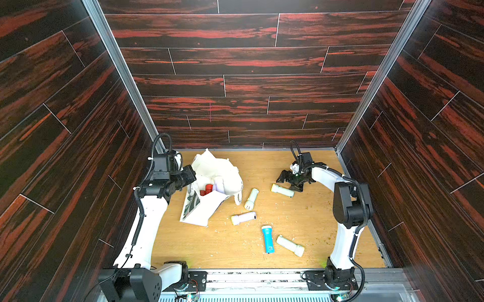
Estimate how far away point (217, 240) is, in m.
0.86
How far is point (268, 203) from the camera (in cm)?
97.4
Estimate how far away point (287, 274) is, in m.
0.78
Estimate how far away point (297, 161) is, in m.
0.86
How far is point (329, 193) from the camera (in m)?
1.01
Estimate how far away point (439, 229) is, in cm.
62.5
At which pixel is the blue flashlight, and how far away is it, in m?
(267, 233), 0.848 m
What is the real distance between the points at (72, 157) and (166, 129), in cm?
56.7
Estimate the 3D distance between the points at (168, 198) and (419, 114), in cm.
92.8
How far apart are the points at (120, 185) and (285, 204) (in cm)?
80.9
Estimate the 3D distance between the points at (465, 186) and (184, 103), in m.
1.13
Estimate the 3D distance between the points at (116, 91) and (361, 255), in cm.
130.8
